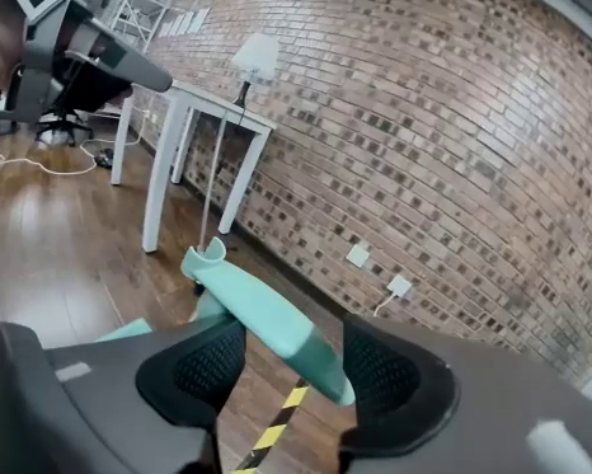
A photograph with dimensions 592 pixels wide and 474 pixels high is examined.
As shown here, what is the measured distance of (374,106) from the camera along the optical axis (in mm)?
742

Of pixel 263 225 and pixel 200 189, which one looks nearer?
pixel 263 225

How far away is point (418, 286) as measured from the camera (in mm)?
832

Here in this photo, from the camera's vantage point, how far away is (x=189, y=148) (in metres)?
1.338

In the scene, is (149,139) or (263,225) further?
(149,139)

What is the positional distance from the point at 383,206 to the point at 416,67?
0.693 metres

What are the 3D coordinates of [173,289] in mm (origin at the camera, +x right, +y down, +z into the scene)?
(-518, 229, 722)

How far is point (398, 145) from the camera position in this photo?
743 millimetres

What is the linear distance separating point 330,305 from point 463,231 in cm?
76.9

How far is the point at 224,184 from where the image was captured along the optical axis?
1.242 m

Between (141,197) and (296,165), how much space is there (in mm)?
1065

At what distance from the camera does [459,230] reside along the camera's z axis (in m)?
0.702

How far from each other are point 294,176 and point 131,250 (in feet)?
2.974

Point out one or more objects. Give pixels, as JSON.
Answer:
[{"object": "grip", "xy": [273, 328]}]

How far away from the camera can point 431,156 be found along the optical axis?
27.24 inches

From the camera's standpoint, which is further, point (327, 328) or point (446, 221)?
point (327, 328)

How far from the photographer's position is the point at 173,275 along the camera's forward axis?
776mm

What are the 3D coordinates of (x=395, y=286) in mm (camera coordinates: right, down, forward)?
(493, 251, 879)
